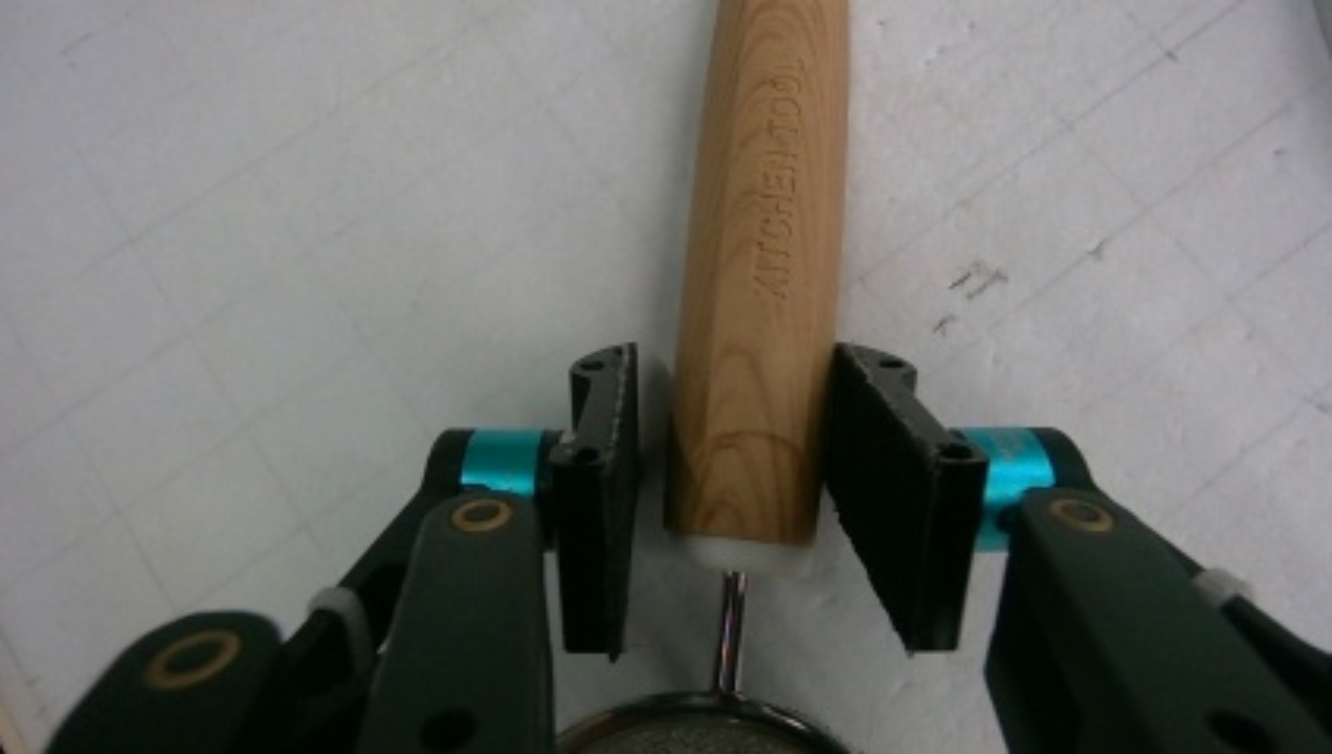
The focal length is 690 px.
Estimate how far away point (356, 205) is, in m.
0.119
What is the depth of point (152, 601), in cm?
10.7
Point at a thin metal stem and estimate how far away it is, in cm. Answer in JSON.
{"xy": [736, 582], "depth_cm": 9.9}
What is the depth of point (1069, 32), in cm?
12.2
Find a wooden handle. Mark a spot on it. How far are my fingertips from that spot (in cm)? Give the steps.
Where the fingertips would meet: at (719, 416), depth ~ 11.2 cm
Wooden handle: at (771, 177), depth ~ 9.6 cm
Ahead = object depth - fingertip depth = 9.6 - 11.2 = -1.6 cm
Right of the fingertips ~ 0.6 cm
Down from the fingertips ~ -3.4 cm
Total distance = sqrt(ahead**2 + right**2 + down**2) = sqrt((-1.6)**2 + 0.6**2 + (-3.4)**2) = 3.8 cm
